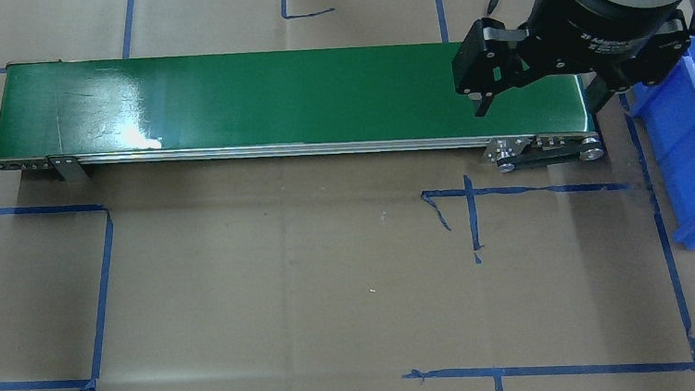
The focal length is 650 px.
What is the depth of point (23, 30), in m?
1.037
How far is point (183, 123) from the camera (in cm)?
86.5
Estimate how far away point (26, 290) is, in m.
0.853
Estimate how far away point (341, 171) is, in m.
0.901
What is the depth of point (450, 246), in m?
0.842
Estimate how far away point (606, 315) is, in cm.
79.8
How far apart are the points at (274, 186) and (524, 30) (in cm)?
49.0
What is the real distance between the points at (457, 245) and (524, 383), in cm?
18.5
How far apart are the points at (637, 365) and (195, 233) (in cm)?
56.9
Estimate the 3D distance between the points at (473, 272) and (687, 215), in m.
0.277
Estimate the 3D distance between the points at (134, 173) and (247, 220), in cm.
17.9
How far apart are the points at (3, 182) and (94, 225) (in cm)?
15.4
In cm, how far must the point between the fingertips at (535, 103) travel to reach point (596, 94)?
4.6
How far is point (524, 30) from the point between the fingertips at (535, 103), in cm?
10.3
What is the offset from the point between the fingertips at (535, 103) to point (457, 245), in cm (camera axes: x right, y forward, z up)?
2.2, 30.6, -13.4
